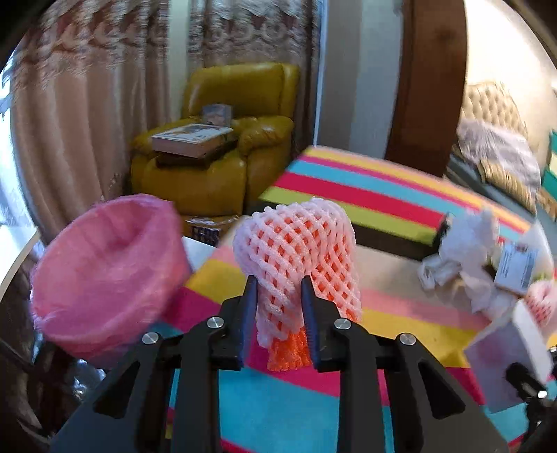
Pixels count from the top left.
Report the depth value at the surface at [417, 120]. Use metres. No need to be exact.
Depth: 0.57 metres.
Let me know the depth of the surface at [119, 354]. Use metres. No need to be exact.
0.12 metres from the camera.
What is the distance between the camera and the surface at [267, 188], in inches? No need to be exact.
39 inches, roughly.
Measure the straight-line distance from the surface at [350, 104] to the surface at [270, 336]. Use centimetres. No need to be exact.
About 155 centimetres, straight-line.
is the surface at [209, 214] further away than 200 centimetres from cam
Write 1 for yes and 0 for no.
0
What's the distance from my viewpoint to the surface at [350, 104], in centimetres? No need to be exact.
I'd say 125 centimetres.
